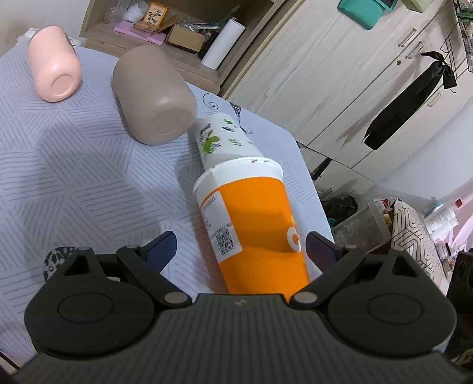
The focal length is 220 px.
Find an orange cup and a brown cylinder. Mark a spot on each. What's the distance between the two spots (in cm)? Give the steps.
Orange cup: pixel (242, 196), depth: about 15.9 cm
Brown cylinder: pixel (156, 100), depth: about 17.7 cm
Gap across the image: about 11.2 cm
Depth gap = 17.7 - 15.9 = 1.8 cm
Distance = sqrt(gap across the image^2 + depth gap^2) = sqrt(11.2^2 + 1.8^2) = 11.3 cm
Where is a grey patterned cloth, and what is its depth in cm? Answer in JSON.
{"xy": [77, 182], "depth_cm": 15.2}
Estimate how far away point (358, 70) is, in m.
0.559
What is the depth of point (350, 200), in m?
1.213
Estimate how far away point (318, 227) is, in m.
0.320
